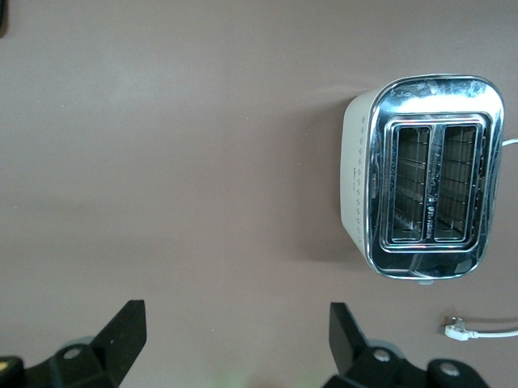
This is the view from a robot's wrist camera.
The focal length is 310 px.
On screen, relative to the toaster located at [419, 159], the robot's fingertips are lower.
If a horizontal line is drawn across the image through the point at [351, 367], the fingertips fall above it.
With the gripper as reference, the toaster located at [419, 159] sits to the right.
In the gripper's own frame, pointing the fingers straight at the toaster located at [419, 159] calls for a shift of 21 cm right and 8 cm up.
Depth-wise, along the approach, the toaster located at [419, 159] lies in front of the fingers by 24 cm.
